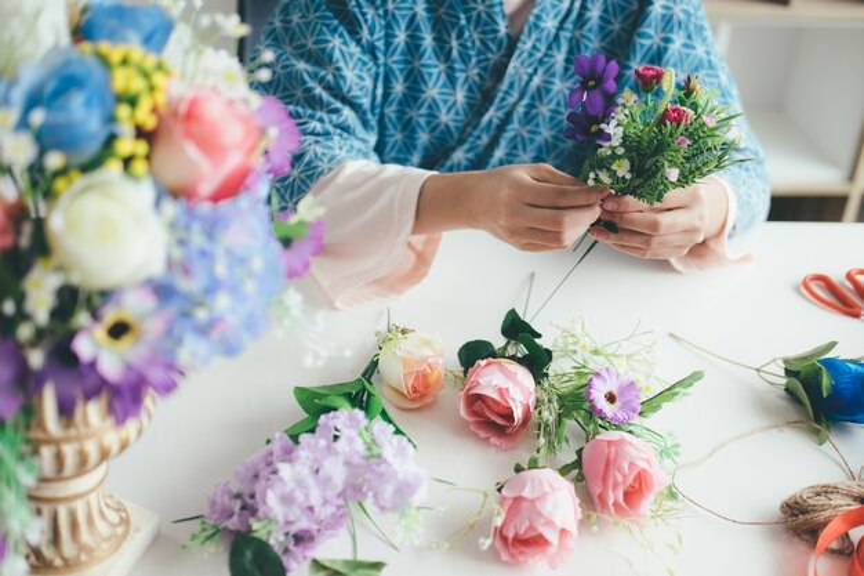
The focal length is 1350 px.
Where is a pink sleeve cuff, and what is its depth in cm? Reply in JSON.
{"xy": [370, 232], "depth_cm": 140.8}
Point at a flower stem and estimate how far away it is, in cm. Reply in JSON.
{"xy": [726, 359], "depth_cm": 132.1}
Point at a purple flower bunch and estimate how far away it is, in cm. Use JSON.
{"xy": [316, 484], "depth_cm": 106.3}
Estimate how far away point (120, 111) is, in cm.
88.7
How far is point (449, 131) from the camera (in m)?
1.62
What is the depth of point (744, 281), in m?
1.44
